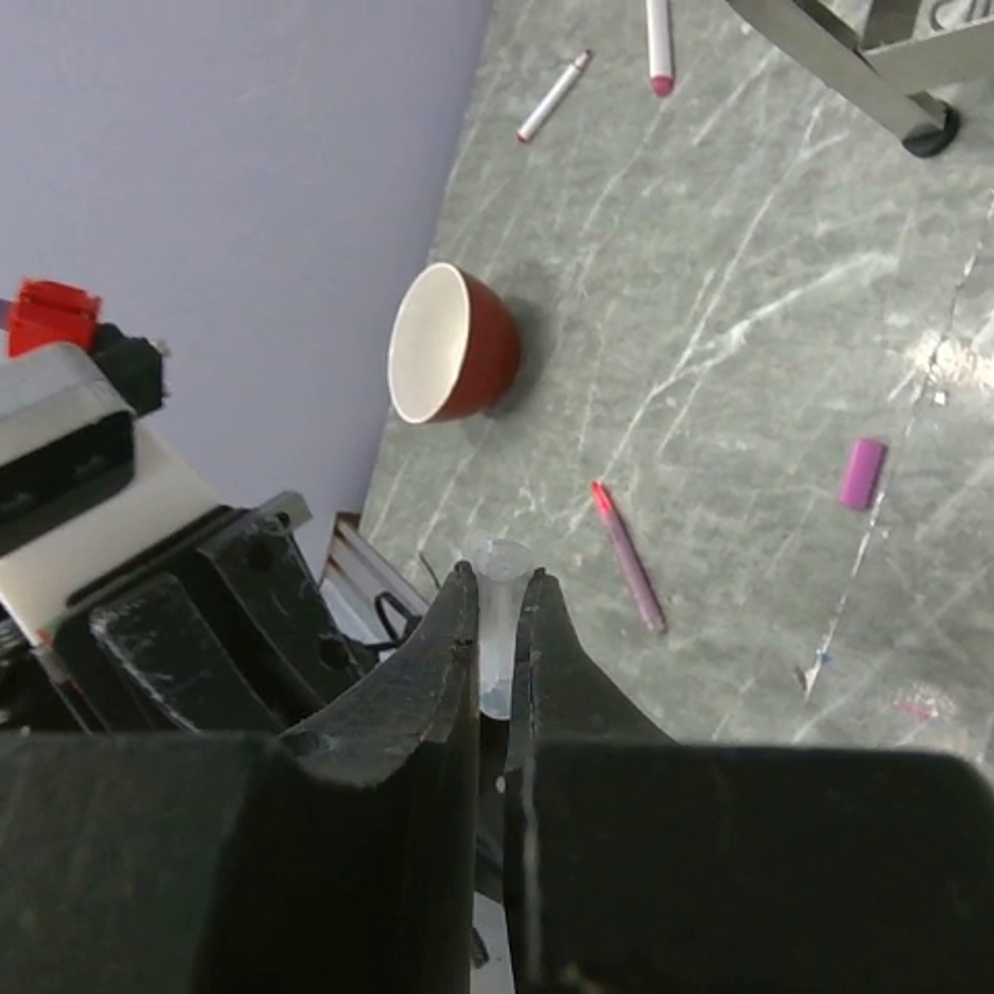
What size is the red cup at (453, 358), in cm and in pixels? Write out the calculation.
Actual size ≈ 11.0 cm
Opposite edges: (453, 266), (453, 419)
Size in the image = 419 − 266 = 153 px
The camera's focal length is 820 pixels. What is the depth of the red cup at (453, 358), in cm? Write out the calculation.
Depth = focal length × actual size ÷ size in the image = 820 × 11.0 ÷ 153 = 59.0 cm
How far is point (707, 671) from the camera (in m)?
0.424
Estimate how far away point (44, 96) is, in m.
0.589
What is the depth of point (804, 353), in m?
0.400
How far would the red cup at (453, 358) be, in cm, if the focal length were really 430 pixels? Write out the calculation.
Depth = focal length × actual size ÷ size in the image = 430 × 11.0 ÷ 153 = 30.9 cm
